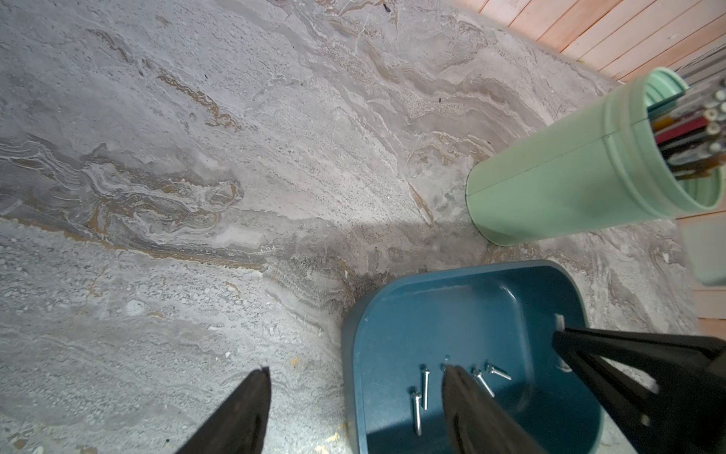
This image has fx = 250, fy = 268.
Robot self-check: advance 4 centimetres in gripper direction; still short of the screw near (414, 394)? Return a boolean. true
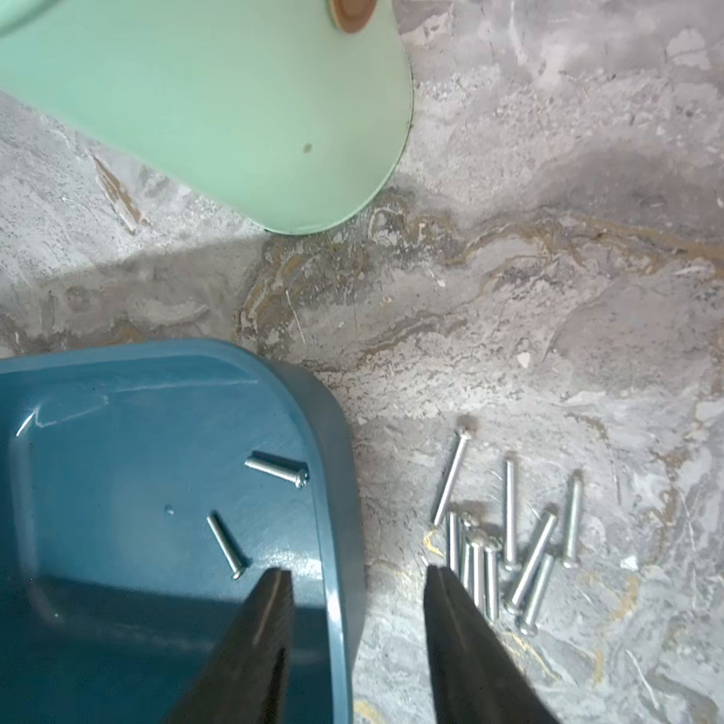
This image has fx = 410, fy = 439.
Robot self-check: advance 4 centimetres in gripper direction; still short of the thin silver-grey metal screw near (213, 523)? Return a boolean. true
